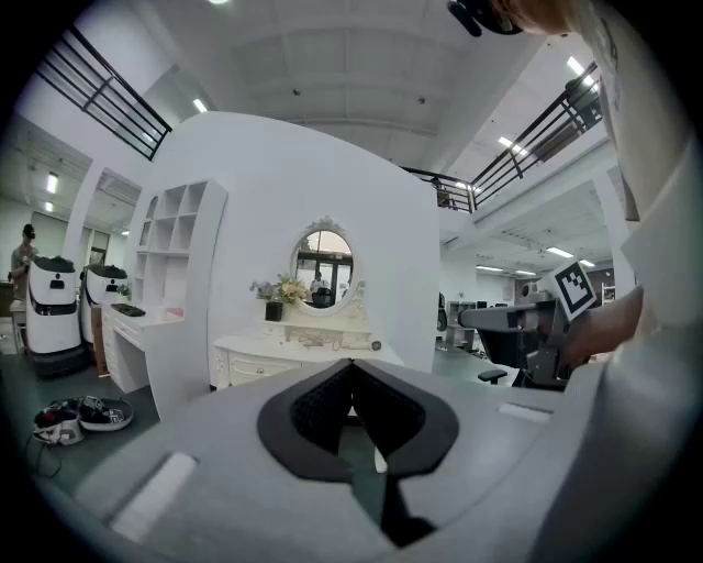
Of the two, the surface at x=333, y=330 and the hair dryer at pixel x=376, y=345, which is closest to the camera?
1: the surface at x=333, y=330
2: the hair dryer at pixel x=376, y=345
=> 2
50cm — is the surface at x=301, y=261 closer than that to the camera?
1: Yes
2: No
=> 2
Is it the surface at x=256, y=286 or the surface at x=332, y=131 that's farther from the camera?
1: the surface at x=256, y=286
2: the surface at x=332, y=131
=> 2
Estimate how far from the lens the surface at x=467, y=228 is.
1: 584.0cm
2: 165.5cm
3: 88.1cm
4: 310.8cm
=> 4
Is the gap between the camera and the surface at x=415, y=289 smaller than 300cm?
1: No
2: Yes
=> 2
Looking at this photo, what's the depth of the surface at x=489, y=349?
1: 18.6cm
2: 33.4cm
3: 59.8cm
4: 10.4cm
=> 1
